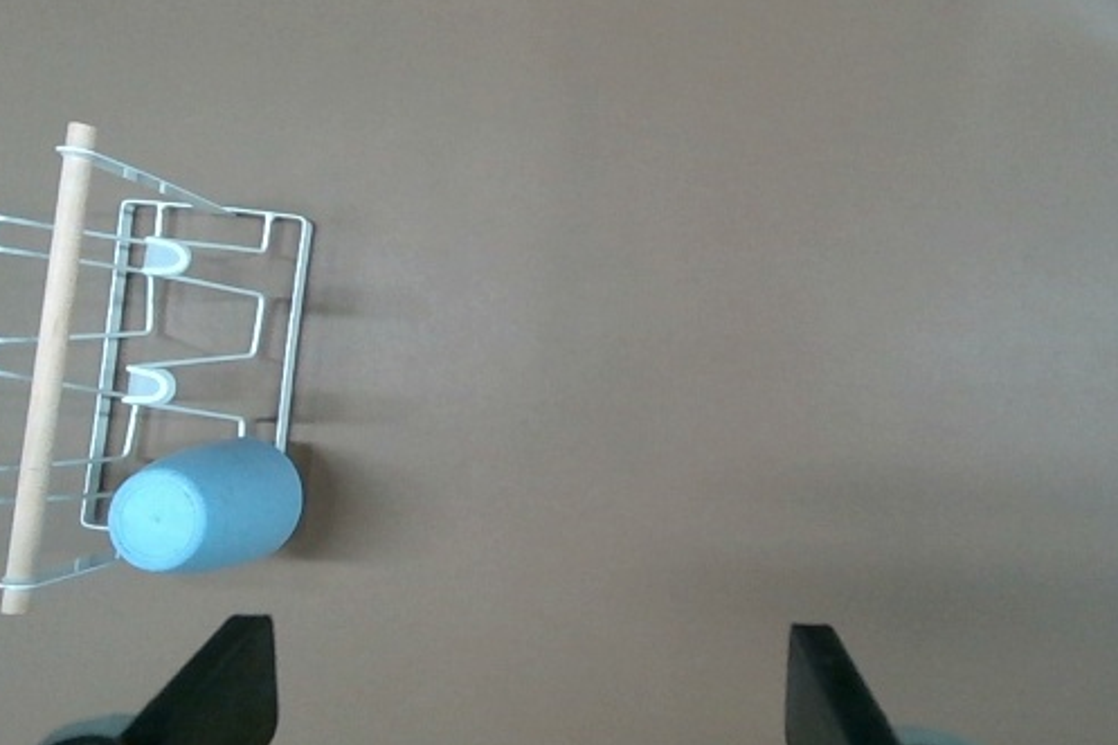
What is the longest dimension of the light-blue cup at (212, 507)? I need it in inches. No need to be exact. Roughly 5 inches at its longest.
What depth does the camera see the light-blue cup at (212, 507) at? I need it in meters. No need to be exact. Approximately 0.45 meters.
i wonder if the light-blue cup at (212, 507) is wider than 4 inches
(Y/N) N
